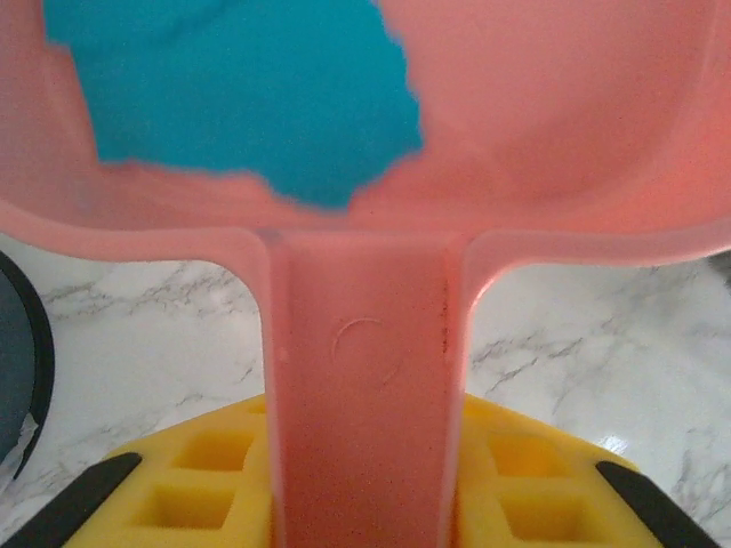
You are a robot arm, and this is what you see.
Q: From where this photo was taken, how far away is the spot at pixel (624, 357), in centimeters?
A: 33.6 cm.
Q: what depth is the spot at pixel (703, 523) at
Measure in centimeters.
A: 31.4 cm.
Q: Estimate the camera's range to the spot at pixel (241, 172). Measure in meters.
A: 0.085 m.
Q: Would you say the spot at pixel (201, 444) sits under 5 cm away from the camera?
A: No.
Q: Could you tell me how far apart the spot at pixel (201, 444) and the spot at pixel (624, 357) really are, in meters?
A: 0.351 m.
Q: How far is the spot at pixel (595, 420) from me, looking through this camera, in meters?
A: 0.325 m.
